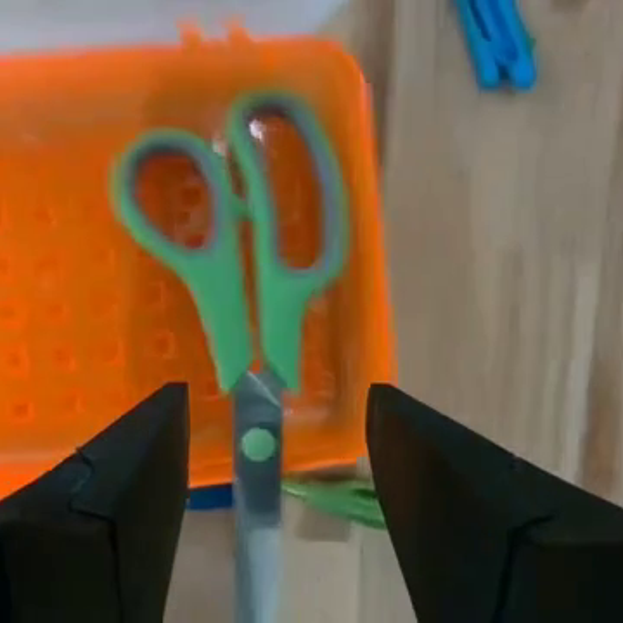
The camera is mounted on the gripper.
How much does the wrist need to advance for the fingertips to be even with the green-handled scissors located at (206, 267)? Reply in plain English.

The green-handled scissors located at (206, 267) lies ahead of the gripper tips, along the gripper axis, by 8.2 centimetres.

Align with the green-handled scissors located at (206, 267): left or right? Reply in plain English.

Relative to the end effector, the green-handled scissors located at (206, 267) falls on the left.

